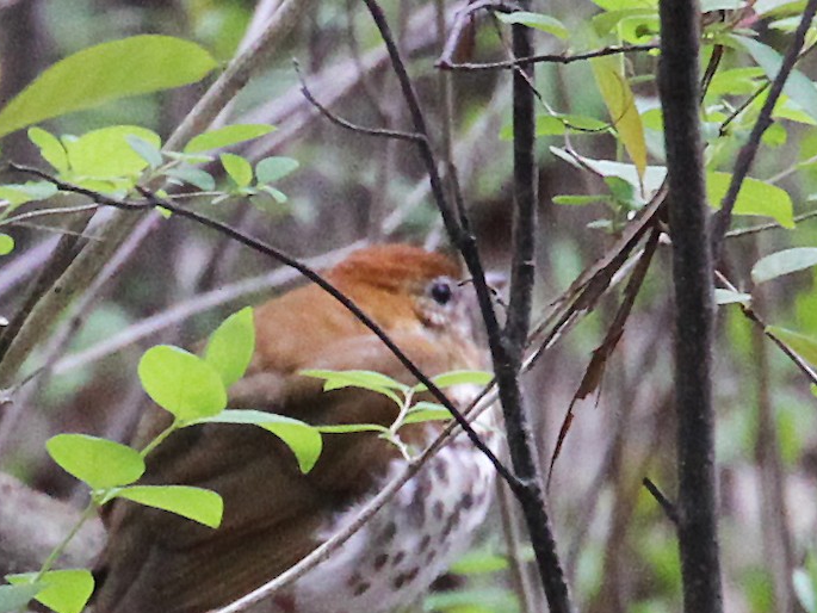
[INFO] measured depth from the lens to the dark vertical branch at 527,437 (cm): 75.2
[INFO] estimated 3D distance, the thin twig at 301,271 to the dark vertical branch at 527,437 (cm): 8.3
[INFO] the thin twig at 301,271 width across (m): 0.004
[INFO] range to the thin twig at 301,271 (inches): 29.5
